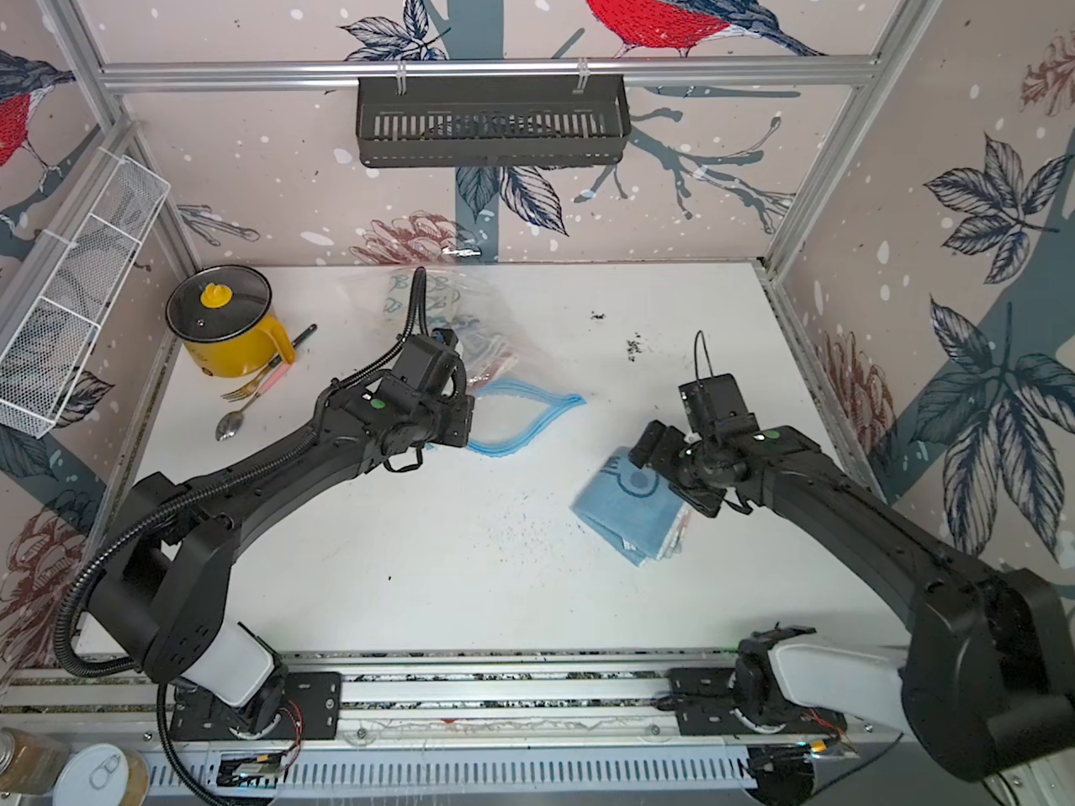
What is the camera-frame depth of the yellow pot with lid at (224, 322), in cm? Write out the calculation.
Real size ≈ 20.3 cm
Opposite edges: (205, 266), (244, 377)
Size in pixels = √((244 - 205)² + (377 - 266)²) = 118 px
Focal length ≈ 610 px
Distance from the camera = focal length · real size / size in pixels = 610 · 20.3 / 118 = 104.9 cm
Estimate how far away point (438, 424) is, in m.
0.746
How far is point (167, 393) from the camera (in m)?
1.051
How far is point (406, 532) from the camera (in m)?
0.889
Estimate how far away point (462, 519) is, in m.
0.901
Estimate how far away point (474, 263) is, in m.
1.248
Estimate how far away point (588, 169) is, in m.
1.111
